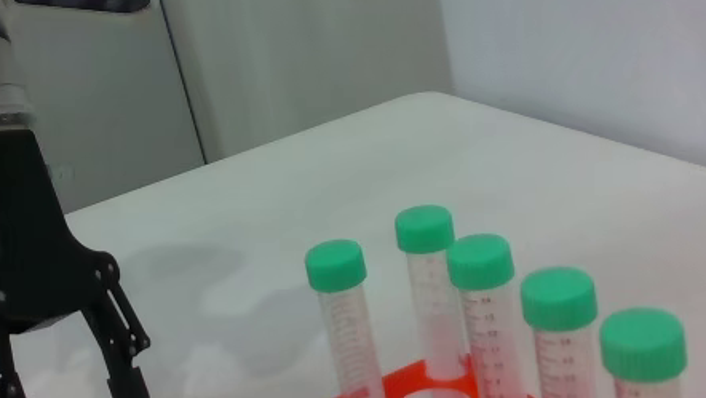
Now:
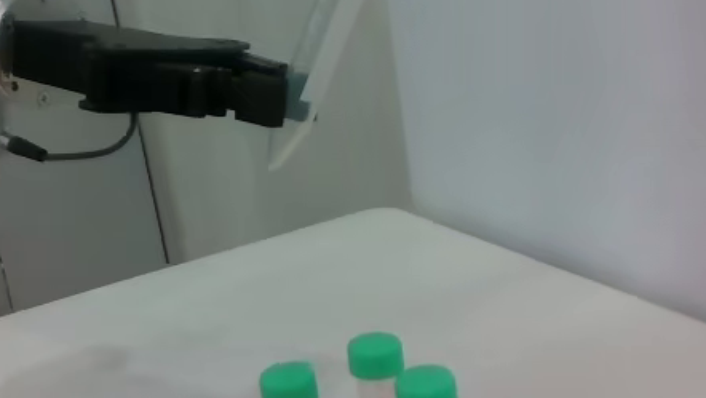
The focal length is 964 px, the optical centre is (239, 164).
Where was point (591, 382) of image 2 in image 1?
[647, 249]
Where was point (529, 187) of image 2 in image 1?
[575, 57]
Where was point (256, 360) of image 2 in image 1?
[300, 249]
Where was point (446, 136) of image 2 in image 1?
[485, 11]
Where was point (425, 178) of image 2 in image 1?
[465, 56]
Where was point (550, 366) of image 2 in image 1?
[603, 236]
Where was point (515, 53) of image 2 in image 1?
out of view
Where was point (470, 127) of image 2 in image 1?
out of view
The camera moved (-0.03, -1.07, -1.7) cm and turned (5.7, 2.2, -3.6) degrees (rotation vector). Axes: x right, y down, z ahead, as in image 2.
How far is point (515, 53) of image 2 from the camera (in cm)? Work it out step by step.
Same point in image 1: out of view, so can't triangulate
Depth by eye ≈ 77.2 cm
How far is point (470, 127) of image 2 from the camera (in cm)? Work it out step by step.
Same point in image 1: out of view, so can't triangulate
Depth by eye ≈ 84.9 cm
